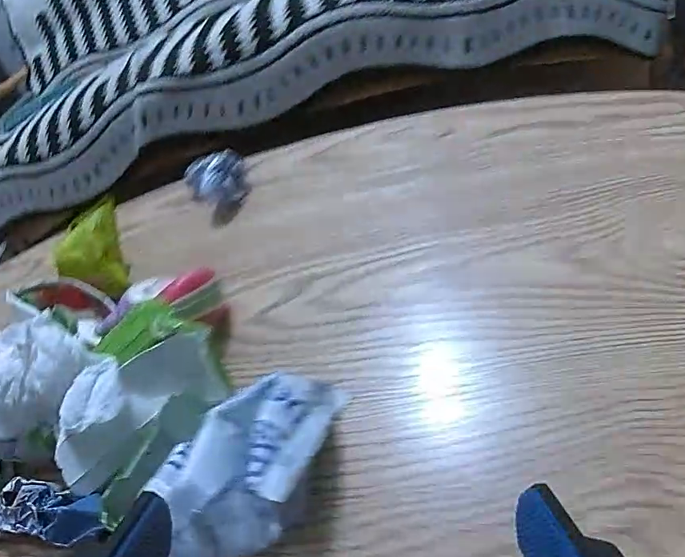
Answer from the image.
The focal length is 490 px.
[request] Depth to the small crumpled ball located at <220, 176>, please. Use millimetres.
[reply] 369 millimetres
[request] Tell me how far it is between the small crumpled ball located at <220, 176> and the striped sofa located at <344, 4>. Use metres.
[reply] 0.587 metres
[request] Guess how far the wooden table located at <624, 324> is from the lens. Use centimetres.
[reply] 21.1 centimetres
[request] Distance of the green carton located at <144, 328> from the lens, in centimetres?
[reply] 24.0 centimetres
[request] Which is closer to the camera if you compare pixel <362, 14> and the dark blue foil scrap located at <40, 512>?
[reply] The dark blue foil scrap located at <40, 512>
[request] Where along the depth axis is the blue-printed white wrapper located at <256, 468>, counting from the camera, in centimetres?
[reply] 16.5 centimetres
